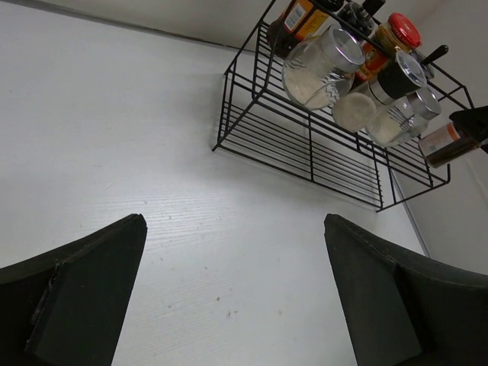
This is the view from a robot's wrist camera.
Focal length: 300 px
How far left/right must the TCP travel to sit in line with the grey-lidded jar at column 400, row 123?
Approximately 26 cm right.
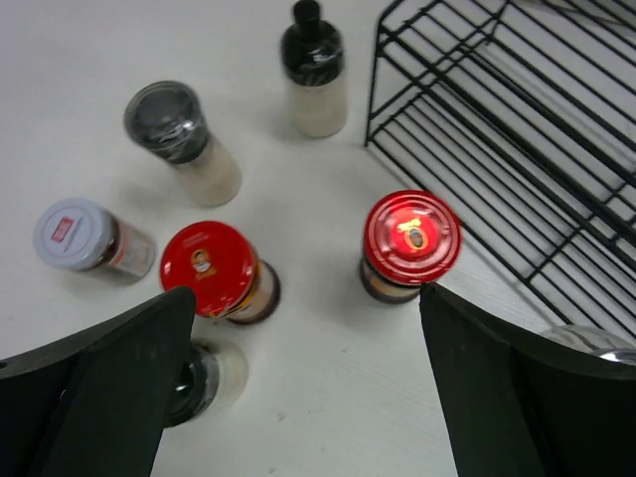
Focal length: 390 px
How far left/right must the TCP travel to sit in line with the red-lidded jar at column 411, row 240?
Approximately 7 cm right.
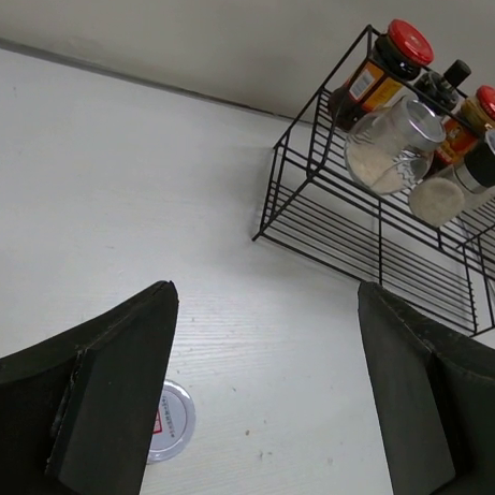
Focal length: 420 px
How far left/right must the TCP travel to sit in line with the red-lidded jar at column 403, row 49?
Approximately 14 cm right.
